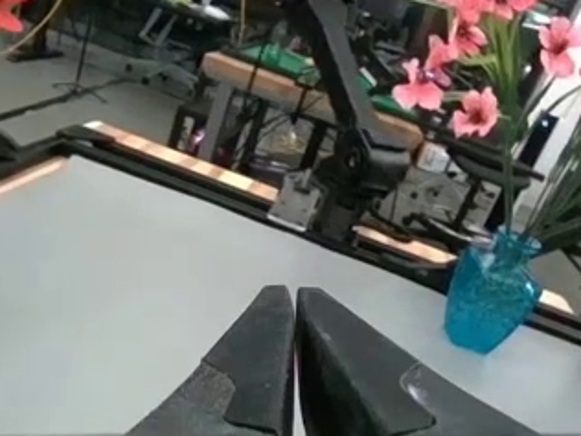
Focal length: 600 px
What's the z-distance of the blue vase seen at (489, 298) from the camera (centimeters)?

About 62 centimetres

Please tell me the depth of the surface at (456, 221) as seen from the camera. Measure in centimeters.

About 372 centimetres

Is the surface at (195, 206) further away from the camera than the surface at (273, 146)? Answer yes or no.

No

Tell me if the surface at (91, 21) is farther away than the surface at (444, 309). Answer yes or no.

Yes

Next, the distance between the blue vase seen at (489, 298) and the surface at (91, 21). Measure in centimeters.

About 458 centimetres

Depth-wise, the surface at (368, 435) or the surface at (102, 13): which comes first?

The surface at (368, 435)

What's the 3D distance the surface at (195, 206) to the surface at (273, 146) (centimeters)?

About 239 centimetres

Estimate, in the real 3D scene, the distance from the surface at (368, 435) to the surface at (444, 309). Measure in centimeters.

About 66 centimetres

